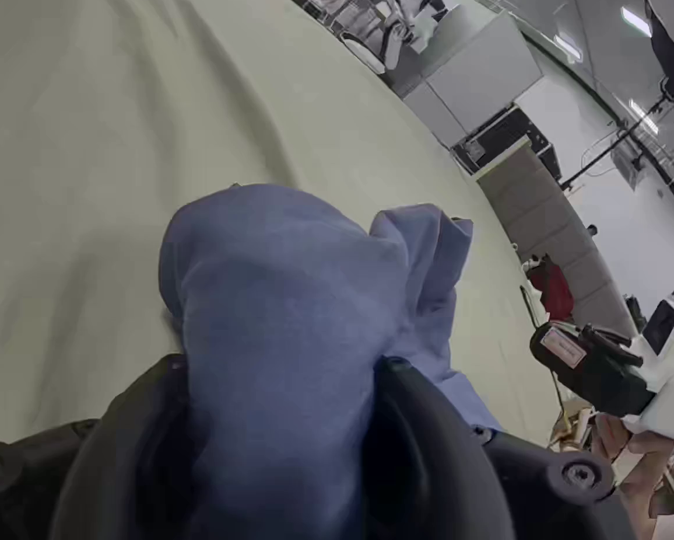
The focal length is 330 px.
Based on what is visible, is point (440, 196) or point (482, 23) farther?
point (482, 23)

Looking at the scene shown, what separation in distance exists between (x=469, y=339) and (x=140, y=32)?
0.471 metres

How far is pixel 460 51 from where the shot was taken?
2.724m

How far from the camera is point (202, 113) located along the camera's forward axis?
20.0 cm

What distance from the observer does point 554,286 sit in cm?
118.7

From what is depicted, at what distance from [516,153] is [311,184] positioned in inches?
64.31

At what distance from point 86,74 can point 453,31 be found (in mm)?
3917

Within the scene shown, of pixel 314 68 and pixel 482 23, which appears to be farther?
pixel 482 23

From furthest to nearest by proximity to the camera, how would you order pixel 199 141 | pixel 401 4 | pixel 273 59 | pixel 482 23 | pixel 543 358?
pixel 482 23 → pixel 401 4 → pixel 273 59 → pixel 543 358 → pixel 199 141

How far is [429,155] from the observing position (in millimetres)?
854

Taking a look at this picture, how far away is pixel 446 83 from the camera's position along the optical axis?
3.014 m

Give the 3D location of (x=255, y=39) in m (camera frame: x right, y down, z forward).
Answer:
(-0.099, -0.294, 0.346)

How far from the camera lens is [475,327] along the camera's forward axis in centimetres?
43.6

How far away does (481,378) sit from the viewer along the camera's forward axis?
0.378m

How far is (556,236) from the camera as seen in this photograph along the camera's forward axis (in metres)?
1.303

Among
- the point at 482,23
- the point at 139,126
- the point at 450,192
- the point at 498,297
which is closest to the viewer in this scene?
the point at 139,126

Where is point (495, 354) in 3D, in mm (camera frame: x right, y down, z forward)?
(240, 134, 467)

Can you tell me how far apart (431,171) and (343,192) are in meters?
0.507

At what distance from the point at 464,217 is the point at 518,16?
840.4 centimetres

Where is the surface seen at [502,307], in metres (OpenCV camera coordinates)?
(0.346, 0.089, 0.648)

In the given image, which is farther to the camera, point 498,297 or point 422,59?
point 422,59

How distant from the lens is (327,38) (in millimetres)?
723

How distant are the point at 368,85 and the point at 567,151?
6860mm
